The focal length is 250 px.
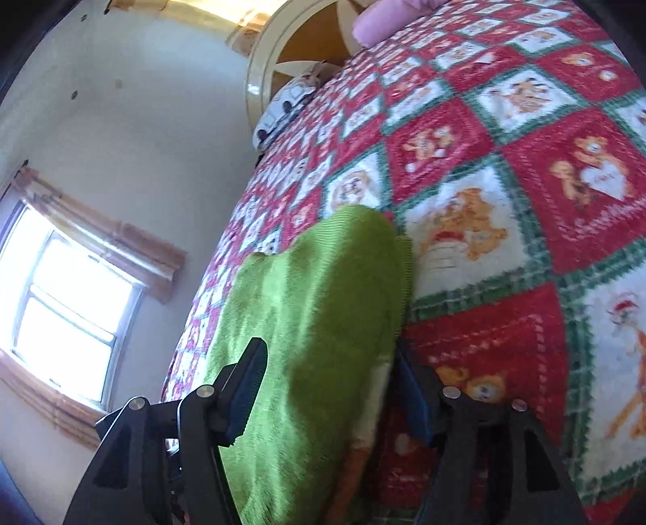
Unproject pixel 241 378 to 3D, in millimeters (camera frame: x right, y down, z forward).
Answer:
(-32, 38, 85)

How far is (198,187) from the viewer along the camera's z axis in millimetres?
1759

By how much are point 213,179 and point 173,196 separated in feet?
1.360

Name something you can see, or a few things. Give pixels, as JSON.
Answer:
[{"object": "window", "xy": [64, 290]}, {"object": "green garment", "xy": [314, 307]}]

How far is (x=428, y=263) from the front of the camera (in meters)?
0.127

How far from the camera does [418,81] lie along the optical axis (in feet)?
0.766

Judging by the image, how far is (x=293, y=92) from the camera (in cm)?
97.1

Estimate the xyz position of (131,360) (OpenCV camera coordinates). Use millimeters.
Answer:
(-1259, 524, 1188)

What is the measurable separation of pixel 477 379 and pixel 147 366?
5.810 feet

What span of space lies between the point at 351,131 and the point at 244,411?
0.364m

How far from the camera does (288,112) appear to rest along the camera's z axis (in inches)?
42.17

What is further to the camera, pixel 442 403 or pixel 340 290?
pixel 340 290

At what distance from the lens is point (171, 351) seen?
137.7cm

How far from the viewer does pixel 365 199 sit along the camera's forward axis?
0.683 feet

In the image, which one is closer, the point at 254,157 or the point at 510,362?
the point at 510,362

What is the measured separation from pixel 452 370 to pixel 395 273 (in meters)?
0.054

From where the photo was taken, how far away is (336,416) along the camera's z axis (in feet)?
0.300

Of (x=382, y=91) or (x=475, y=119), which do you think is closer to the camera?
(x=475, y=119)
